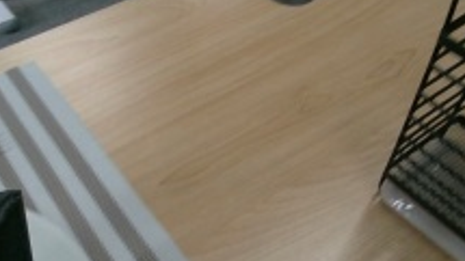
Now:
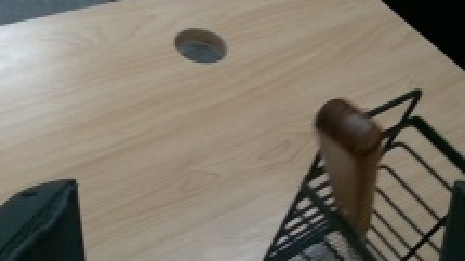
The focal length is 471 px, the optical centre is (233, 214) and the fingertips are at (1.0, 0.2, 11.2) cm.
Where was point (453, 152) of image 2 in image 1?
out of view
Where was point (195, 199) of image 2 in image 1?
[315, 118]
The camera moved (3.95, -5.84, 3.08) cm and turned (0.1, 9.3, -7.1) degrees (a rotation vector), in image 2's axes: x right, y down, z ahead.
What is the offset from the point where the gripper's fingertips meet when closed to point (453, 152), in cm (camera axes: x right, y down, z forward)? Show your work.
Match in image 1: out of view, so can't triangulate
Depth by eye ≈ 21.9 cm
Right of the camera = (x − centre x) × depth / focal length = (453 − 233) × 21.9 / 471 = 10.2 cm
Down from the camera = (y − centre y) × depth / focal length = (152 − 214) × 21.9 / 471 = -2.9 cm
Offset = (right, down, depth) − fingertips = (10.2, -2.9, 21.9) − (1.0, 0.2, 11.2) = (9.2, -3.1, 10.7) cm
Would the fingertips close on that exact spot? no
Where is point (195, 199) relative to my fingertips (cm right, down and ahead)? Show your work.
Match in image 1: (315, 118)
Lens distortion: small
With the camera's turn undone = (315, 118) rotated by (-0.1, -9.3, 7.1) degrees = (249, 126)
Disparity in y = 126 − 199 = -73 px
Pixels from centre = 126 − 214 = -88 px
Depth = (focal length × move down − pixels from centre × move ahead) / disparity = (471 × (-5.84) − (-88) × 3.08) / (-73) = (-2750.64 − (-271.04)) / (-73) = -2479.6 / (-73) = 34.0 cm
Right of the camera = (x − centre x) × depth / focal length = (195 − 233) × 34.0 / 471 = -2.7 cm
Down from the camera = (y − centre y) × depth / focal length = (199 − 214) × 34.0 / 471 = -1.1 cm
Offset = (right, down, depth) − fingertips = (-2.7, -1.1, 34.0) − (1.0, 0.2, 11.2) = (-3.7, -1.3, 22.8) cm
Would the fingertips close on that exact spot? no
